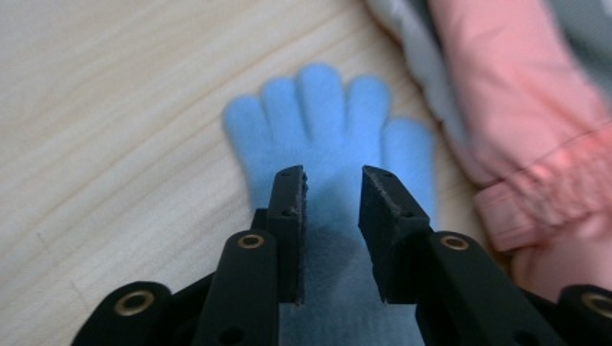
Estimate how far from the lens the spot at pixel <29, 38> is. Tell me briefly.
Around 15.8 cm.

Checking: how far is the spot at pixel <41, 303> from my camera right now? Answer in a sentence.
It's about 11.6 cm away.

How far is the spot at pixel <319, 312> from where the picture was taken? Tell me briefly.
9.7 cm from the camera.

